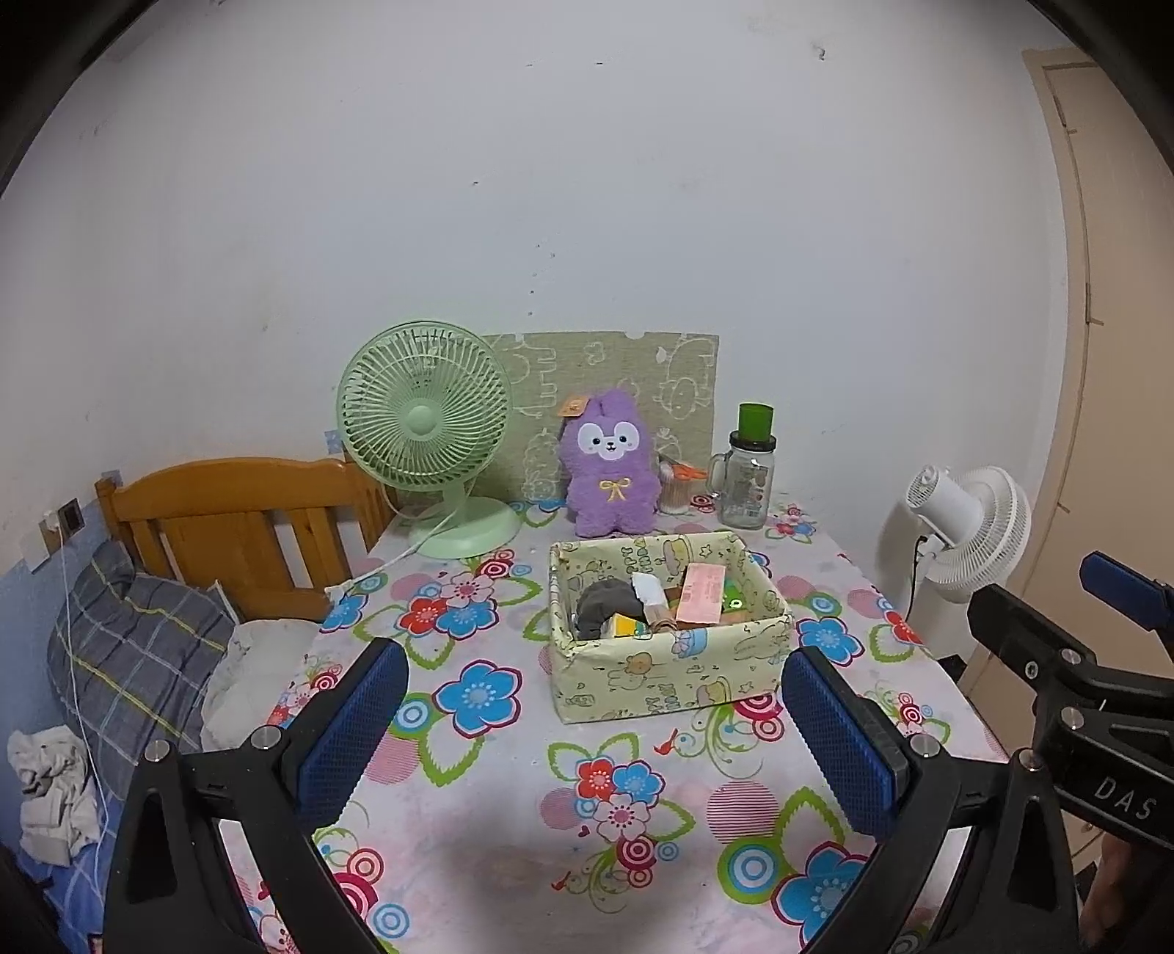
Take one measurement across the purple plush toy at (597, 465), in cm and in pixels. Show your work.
Real span ≈ 12.3 cm
Endpoints: (568, 470), (650, 458)
Span in pixels = √((650 − 568)² + (470 − 458)²) = 83 px
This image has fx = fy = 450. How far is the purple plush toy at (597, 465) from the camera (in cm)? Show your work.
Depth = focal length × real span / span in pixels = 450 × 12.3 / 83 = 66.7 cm
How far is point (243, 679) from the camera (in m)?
0.458
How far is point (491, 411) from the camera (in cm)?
52.0
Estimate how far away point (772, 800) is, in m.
0.278
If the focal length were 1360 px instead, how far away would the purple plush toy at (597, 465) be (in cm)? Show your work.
Depth = focal length × real span / span in pixels = 1360 × 12.3 / 83 = 201.5 cm
